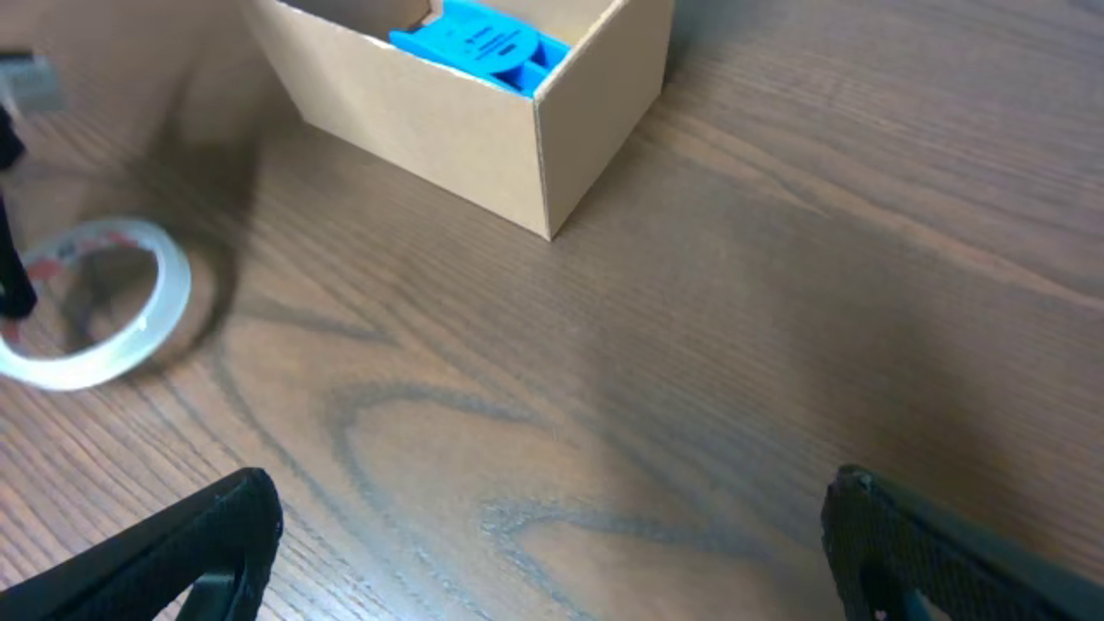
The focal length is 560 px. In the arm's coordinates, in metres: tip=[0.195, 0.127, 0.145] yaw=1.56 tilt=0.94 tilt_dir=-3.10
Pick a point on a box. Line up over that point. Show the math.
Box: pixel (511, 149)
Spot straight below the gripper: (574, 577)
Offset right in the picture ≈ -0.024 m
Offset up in the picture ≈ 0.176 m
Picture right, in the arm's axes = (cos(yaw), sin(yaw)) = (cos(1.56), sin(1.56)) = (0.011, 1.000)
Picture up, in the arm's axes = (-sin(yaw), cos(yaw)) = (-1.000, 0.011)
Move = offset right · picture right + offset up · picture up = -0.024 · (0.011, 1.000) + 0.176 · (-1.000, 0.011) = (-0.176, -0.022) m
New position = tip + move = (0.195, 0.127) + (-0.176, -0.022) = (0.019, 0.105) m
Distance to move = √((-0.176)² + (-0.022)²) = 0.177 m
Lined up before the move (within 0.02 m)? 0.177 ≥ 0.02, so no
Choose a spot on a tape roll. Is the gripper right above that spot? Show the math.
Tape roll: pixel (75, 371)
Spot straight below the gripper: (574, 577)
Offset right in the picture ≈ -0.243 m
Offset up in the picture ≈ 0.088 m
Picture right, in the arm's axes = (cos(yaw), sin(yaw)) = (cos(1.56), sin(1.56)) = (0.011, 1.000)
Picture up, in the arm's axes = (-sin(yaw), cos(yaw)) = (-1.000, 0.011)
Move = offset right · picture right + offset up · picture up = -0.243 · (0.011, 1.000) + 0.088 · (-1.000, 0.011) = (-0.091, -0.242) m
New position = tip + move = (0.195, 0.127) + (-0.091, -0.242) = (0.104, -0.115) m
Distance to move = √((-0.091)² + (-0.242)²) = 0.259 m
Lined up (within 0.02 m)? 0.259 ≥ 0.02, so no
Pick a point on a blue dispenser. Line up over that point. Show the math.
Blue dispenser: pixel (476, 40)
Spot straight below the gripper: (574, 577)
Offset right in the picture ≈ -0.054 m
Offset up in the picture ≈ 0.297 m
Picture right, in the arm's axes = (cos(yaw), sin(yaw)) = (cos(1.56), sin(1.56)) = (0.011, 1.000)
Picture up, in the arm's axes = (-sin(yaw), cos(yaw)) = (-1.000, 0.011)
Move = offset right · picture right + offset up · picture up = -0.054 · (0.011, 1.000) + 0.297 · (-1.000, 0.011) = (-0.298, -0.051) m
New position = tip + move = (0.195, 0.127) + (-0.298, -0.051) = (-0.103, 0.076) m
Distance to move = √((-0.298)² + (-0.051)²) = 0.302 m
Lined up before the move (within 0.02 m)? 0.302 ≥ 0.02, so no
